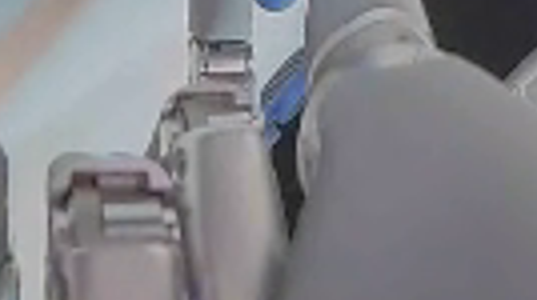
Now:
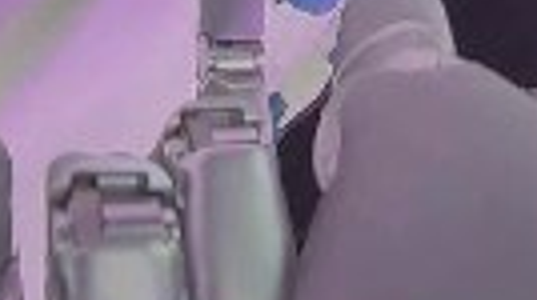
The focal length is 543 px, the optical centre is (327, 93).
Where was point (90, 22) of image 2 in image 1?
out of view
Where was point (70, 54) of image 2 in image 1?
[85, 19]
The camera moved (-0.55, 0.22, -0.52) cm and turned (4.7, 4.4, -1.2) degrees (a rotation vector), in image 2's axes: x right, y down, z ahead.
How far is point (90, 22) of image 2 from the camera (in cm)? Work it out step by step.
Match in image 1: out of view, so can't triangulate
Estimated depth: about 14.1 cm
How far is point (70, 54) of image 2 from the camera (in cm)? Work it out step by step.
Match in image 1: (85, 19)
Lens distortion: too large to triangulate
Estimated depth: about 14.2 cm
